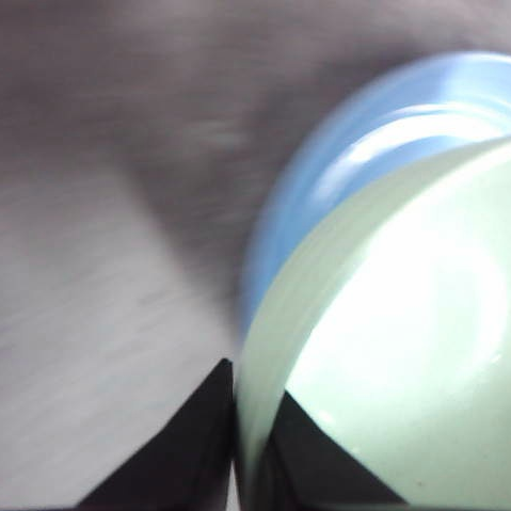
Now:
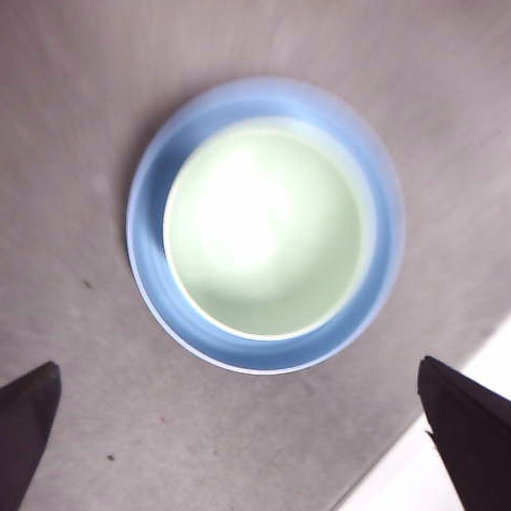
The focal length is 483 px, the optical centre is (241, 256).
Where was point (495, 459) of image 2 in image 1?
on the gripper
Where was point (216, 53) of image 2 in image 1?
out of view
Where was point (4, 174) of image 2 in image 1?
[62, 70]
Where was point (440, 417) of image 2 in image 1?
on the gripper
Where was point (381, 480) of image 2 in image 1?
out of view
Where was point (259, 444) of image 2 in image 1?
out of view
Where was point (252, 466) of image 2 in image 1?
out of view
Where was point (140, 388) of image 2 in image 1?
hidden
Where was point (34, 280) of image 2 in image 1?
[66, 272]
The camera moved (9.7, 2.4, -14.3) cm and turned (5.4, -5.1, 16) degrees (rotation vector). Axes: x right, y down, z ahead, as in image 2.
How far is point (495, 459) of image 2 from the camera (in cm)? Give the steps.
Same point in image 1: it moves with the camera, so can't triangulate
Depth by eye ≈ 9.0 cm
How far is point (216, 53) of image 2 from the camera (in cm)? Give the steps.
Same point in image 1: out of view, so can't triangulate
Depth by eye ≈ 35.7 cm
